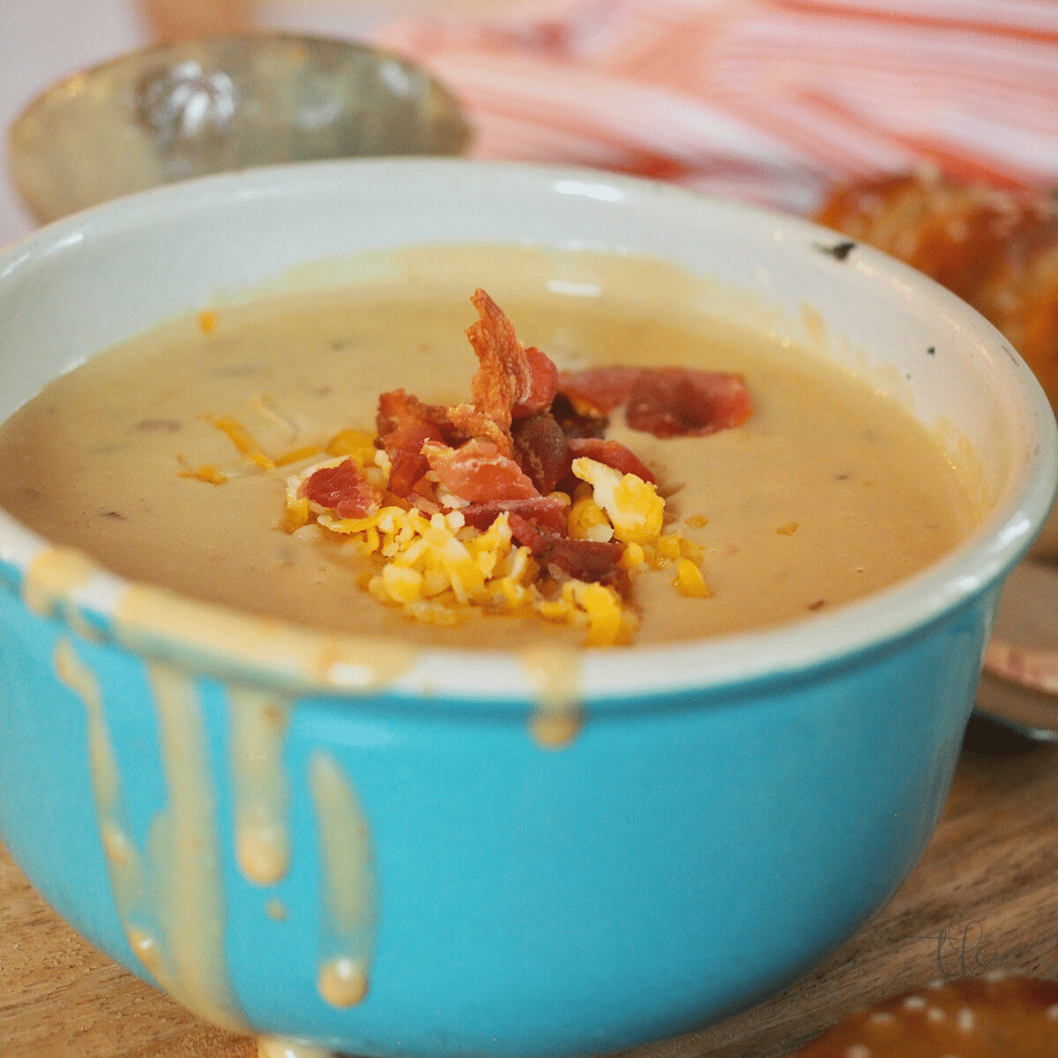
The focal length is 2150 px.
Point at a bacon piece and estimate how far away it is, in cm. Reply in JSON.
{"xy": [662, 397], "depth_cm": 24.0}
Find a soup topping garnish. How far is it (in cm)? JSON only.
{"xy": [510, 488], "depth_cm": 20.7}
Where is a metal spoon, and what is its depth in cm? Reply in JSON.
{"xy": [221, 116], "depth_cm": 32.6}
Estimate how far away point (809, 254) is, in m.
0.247
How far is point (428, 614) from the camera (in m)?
0.195
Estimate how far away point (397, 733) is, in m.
0.168
